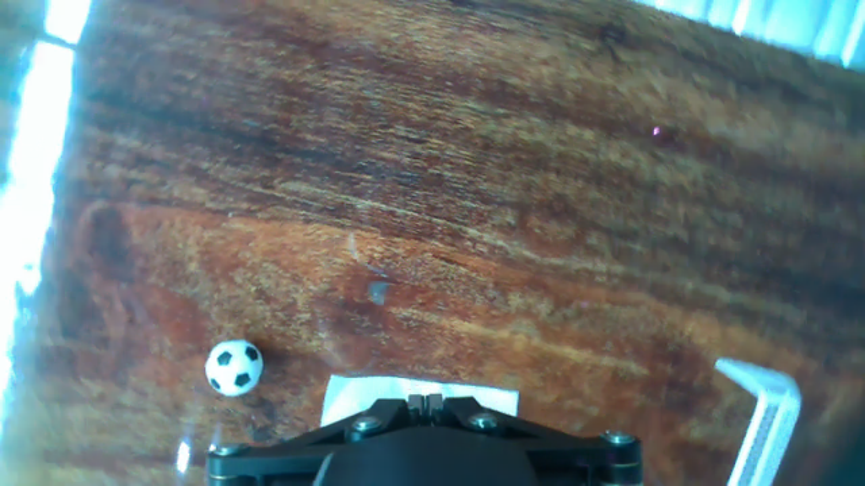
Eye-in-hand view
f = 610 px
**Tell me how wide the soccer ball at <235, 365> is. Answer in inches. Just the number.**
1.4

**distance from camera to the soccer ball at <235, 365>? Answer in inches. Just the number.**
15.7

